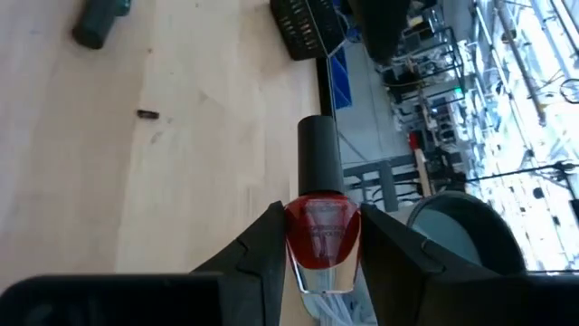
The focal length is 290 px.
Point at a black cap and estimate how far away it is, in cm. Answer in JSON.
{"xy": [320, 173], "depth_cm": 10.3}
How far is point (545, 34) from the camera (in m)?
3.735
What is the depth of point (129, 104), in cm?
18.2
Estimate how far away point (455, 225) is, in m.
0.282
